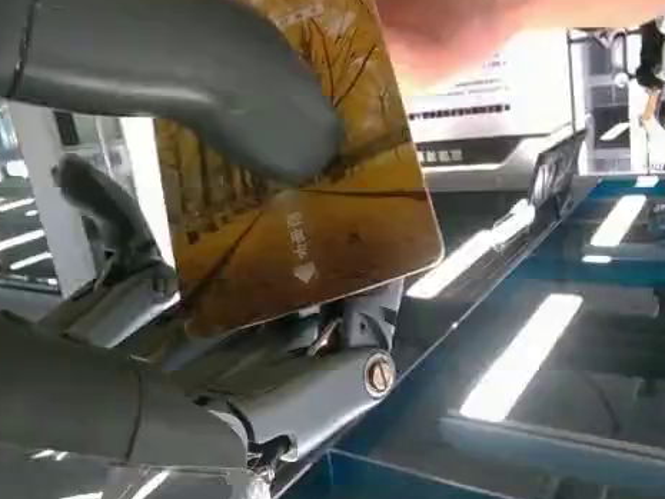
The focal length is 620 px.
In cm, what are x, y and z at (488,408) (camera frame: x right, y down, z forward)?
(72.7, 74.0, 289.4)

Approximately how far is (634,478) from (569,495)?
27.3 cm

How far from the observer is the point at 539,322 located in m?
3.60

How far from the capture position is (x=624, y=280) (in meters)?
4.16

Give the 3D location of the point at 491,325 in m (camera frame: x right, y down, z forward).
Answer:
(0.976, 0.466, 3.811)

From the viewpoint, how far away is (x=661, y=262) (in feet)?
13.04

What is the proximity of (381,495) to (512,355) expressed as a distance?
3.967 feet

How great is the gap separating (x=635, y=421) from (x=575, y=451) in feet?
2.77

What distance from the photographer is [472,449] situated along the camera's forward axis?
271.8cm

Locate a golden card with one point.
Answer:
[328,226]

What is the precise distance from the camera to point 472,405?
2.94 metres

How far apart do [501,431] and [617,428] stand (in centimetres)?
81.5

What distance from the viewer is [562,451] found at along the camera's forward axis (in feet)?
7.97

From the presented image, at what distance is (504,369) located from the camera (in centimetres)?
318.2

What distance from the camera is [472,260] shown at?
15.477 ft
